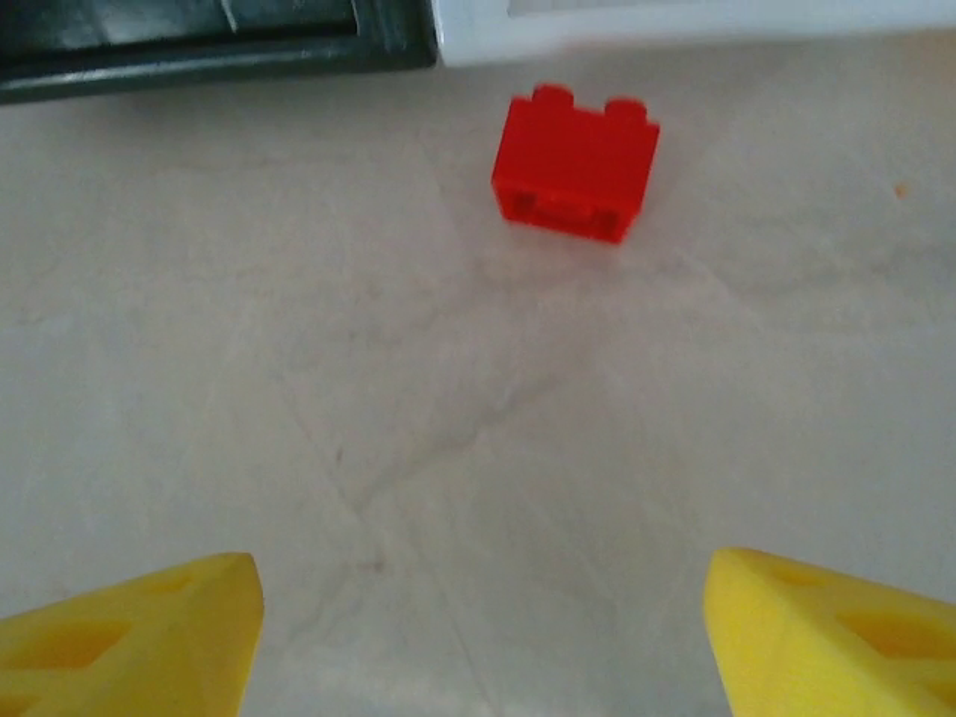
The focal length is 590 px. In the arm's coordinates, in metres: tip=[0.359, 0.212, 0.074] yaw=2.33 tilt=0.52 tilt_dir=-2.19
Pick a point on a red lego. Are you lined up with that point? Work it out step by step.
Red lego: pixel (572, 165)
Where the gripper would land: (505, 507)
Gap right in the picture ≈ 0.018 m
Gap up in the picture ≈ 0.075 m
Picture right, in the arm's axes = (cos(yaw), sin(yaw)) = (cos(2.33), sin(2.33)) = (-0.688, 0.725)
Picture up, in the arm's axes = (-sin(yaw), cos(yaw)) = (-0.725, -0.688)
Move = gap right * picture right + gap up * picture up = 0.018 * (-0.688, 0.725) + 0.075 * (-0.725, -0.688) = (-0.067, -0.039) m
Target = tip + move = (0.359, 0.212) + (-0.067, -0.039) = (0.292, 0.173) m
Length of the move = sqrt((-0.067)^2 + (-0.039)^2) = 0.078 m
Lined up (within 0.02 m)? 0.078 >= 0.02, so no
